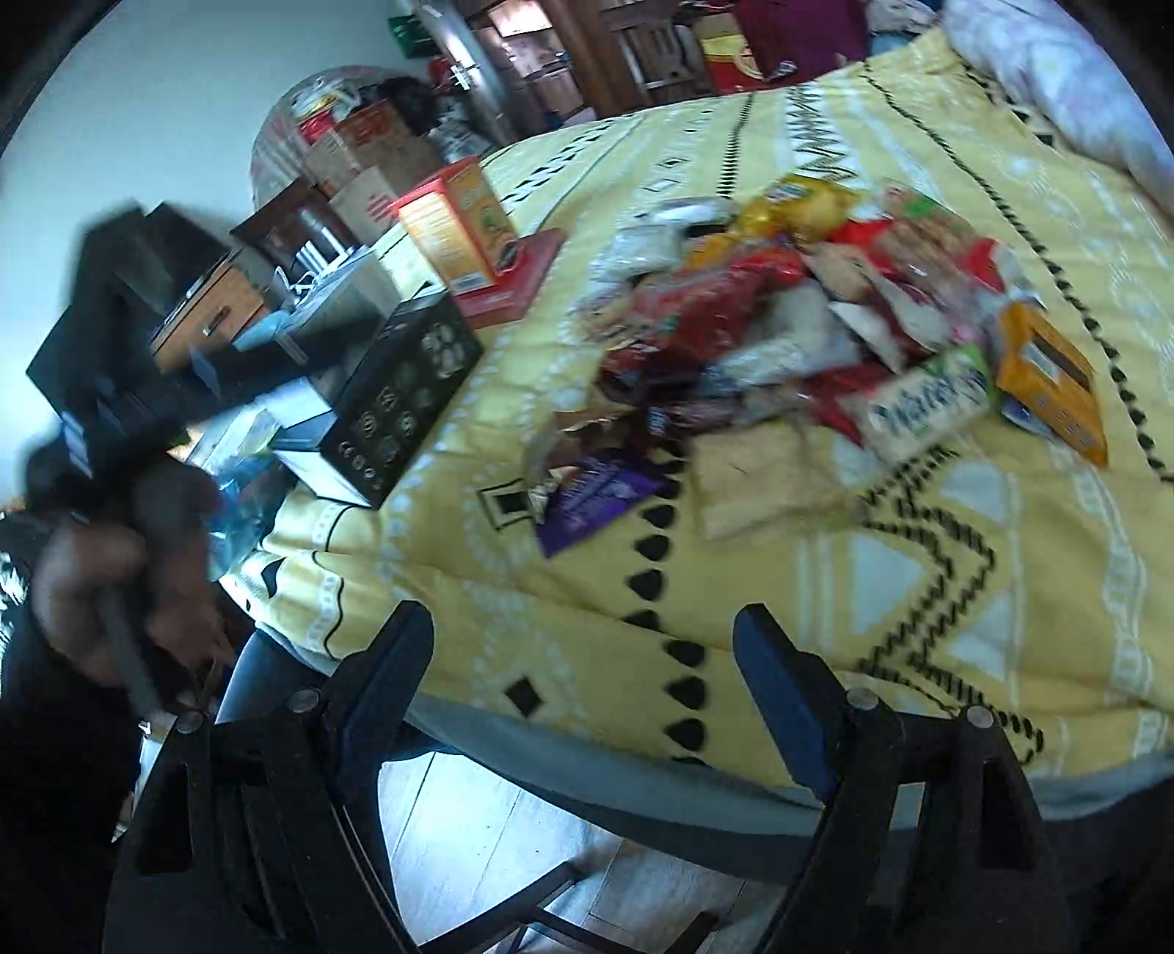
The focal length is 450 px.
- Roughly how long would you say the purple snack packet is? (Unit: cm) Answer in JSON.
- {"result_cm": 6.7}
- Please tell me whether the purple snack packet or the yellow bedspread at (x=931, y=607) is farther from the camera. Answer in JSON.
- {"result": "purple snack packet"}
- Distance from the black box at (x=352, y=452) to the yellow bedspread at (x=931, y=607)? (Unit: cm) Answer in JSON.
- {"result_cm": 34.9}
